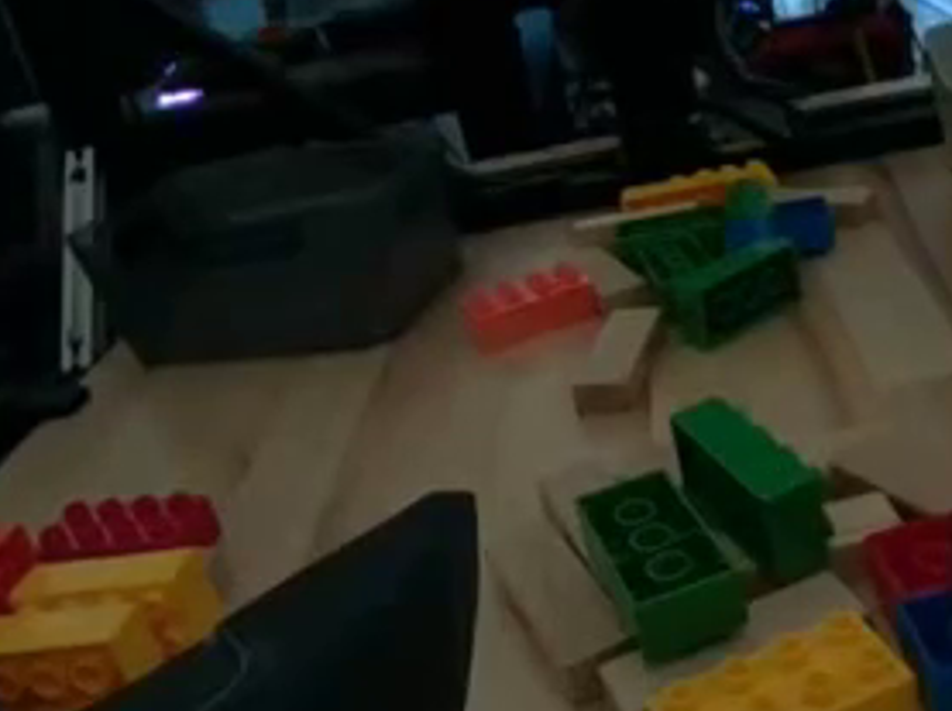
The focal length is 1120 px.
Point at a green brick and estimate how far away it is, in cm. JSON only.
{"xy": [671, 582], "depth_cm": 30.9}
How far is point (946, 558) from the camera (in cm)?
31.9
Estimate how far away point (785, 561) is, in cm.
33.3
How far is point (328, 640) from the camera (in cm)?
7.3
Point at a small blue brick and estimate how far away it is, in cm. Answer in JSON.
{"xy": [933, 619], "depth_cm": 29.7}
